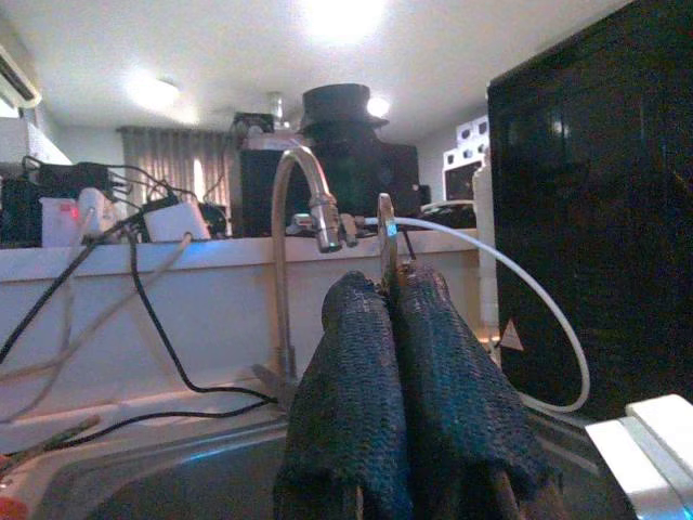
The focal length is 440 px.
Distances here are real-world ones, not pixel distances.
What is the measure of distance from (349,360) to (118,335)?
54.1 centimetres

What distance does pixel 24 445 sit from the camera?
19.24 inches

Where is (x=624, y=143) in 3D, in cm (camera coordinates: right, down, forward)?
(27.9, -11.9, 43.9)

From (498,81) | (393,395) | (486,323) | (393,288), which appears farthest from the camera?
(486,323)

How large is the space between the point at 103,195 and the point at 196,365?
0.814ft

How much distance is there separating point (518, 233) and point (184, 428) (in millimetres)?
493

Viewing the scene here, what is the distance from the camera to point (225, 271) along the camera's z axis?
1.896ft

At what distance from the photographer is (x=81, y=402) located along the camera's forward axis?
0.516 m

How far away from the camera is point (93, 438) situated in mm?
512

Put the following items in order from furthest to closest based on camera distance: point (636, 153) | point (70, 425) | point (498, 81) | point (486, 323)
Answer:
point (486, 323) > point (498, 81) > point (70, 425) > point (636, 153)

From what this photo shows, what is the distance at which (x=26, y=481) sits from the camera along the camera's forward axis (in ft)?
1.418

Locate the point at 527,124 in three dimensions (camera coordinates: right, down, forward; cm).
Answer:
(22.4, -17.1, 54.6)

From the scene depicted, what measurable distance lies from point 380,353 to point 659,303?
0.465m

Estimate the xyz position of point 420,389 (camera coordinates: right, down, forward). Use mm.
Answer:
(10, 19, 64)

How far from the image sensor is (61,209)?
21.48 inches

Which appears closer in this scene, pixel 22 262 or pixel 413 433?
pixel 413 433

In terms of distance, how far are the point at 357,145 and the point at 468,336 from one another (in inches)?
27.51

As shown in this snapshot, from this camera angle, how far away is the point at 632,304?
445 millimetres

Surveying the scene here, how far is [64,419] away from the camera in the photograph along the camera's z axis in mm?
506

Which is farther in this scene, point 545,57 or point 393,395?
point 545,57

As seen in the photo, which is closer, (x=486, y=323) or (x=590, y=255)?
(x=590, y=255)

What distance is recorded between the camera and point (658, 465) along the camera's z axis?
0.111 metres

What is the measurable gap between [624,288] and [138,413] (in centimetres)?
57.7
